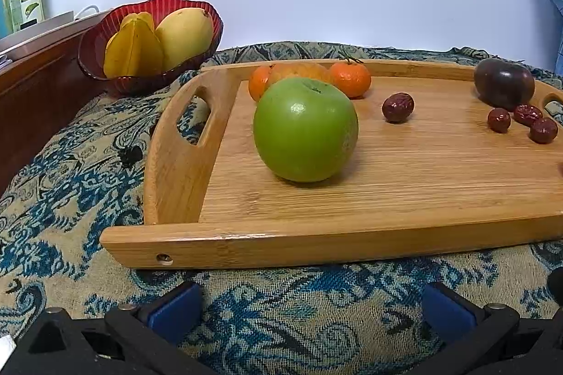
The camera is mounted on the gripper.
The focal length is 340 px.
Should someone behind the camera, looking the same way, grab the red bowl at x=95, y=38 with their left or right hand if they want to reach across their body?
Right.
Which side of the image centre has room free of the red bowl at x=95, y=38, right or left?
Right.
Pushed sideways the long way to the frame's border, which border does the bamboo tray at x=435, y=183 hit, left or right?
Left.
